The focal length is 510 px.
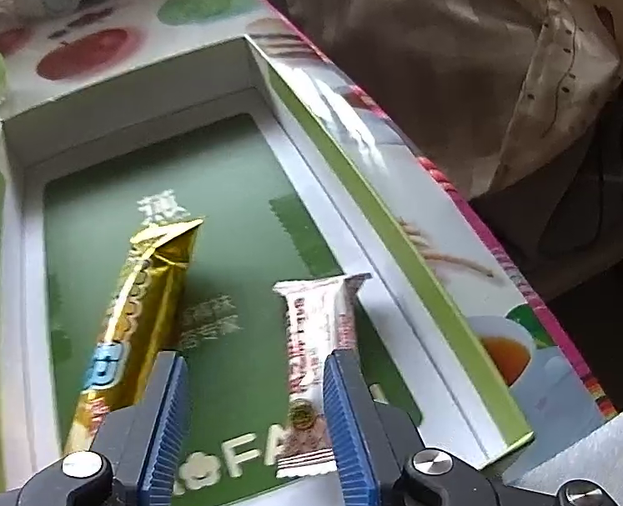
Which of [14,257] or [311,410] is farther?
[14,257]

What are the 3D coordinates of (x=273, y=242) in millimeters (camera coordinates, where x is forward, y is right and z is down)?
(209, -15, -4)

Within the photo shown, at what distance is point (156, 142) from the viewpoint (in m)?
0.26

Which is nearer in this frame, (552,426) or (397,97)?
(552,426)

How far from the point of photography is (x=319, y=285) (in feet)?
0.56

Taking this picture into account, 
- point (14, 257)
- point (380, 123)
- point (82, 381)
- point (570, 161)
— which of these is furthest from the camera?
point (570, 161)

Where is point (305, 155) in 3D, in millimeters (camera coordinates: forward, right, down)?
(236, -2, -45)

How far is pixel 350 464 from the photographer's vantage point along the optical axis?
0.295ft

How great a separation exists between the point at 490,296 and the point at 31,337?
183 millimetres

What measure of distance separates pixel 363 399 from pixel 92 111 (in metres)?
0.23

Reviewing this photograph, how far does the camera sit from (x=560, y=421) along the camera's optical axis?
152 mm

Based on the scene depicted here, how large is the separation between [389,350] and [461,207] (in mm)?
81

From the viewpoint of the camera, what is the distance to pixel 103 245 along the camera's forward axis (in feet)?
0.71

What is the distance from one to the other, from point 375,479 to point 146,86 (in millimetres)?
243

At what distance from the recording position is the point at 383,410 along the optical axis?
0.326ft

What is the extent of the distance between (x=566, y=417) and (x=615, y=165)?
552 millimetres

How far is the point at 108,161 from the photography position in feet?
0.84

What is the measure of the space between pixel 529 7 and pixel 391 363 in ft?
1.60

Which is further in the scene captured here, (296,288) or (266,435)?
(296,288)

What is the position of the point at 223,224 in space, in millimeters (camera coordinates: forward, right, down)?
(218, -37, -12)

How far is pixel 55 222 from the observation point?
228mm

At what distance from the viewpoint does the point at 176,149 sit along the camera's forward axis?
256 mm

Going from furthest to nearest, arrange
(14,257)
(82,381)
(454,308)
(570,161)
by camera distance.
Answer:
(570,161), (14,257), (82,381), (454,308)
